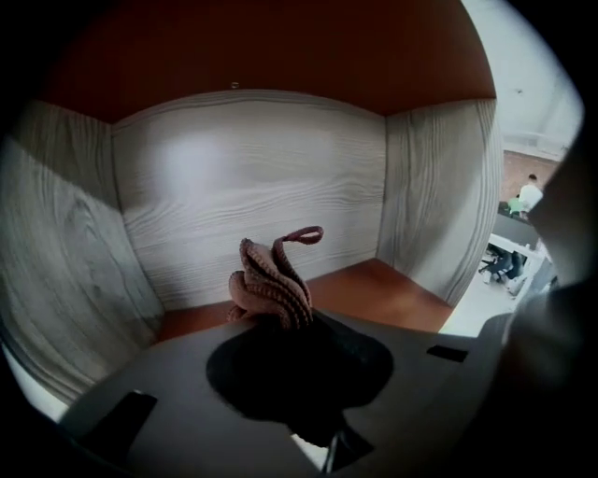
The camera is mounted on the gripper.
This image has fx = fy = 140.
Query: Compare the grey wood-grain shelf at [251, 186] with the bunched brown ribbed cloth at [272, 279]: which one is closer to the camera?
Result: the bunched brown ribbed cloth
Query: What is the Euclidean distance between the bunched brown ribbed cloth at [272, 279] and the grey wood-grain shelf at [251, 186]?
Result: 8.4 cm
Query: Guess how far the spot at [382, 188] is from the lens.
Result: 16.7 cm
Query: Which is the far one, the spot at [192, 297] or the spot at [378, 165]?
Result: the spot at [378, 165]
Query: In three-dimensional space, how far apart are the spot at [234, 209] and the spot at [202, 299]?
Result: 11.1 cm
